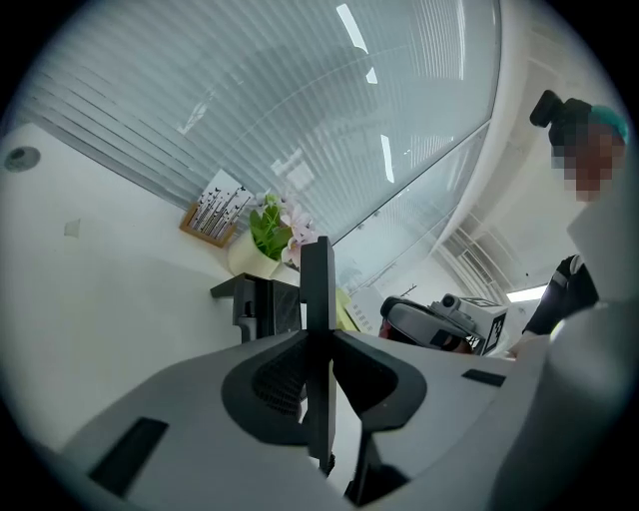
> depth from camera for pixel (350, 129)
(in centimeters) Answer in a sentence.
The camera is separated from pixel (350, 129) by 31.2 cm.
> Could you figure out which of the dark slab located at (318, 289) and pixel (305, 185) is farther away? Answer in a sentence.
Given the dark slab located at (318, 289) and pixel (305, 185), the farther one from the lens is pixel (305, 185).
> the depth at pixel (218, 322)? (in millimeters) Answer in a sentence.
The distance between the lens and pixel (218, 322) is 192 mm.
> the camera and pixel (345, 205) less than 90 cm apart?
yes
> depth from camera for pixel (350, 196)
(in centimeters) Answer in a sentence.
From the viewpoint of this photo, pixel (350, 196) is 49.6 cm away.
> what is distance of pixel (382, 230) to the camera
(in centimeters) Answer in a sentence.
Pixel (382, 230) is at a depth of 78.5 cm.
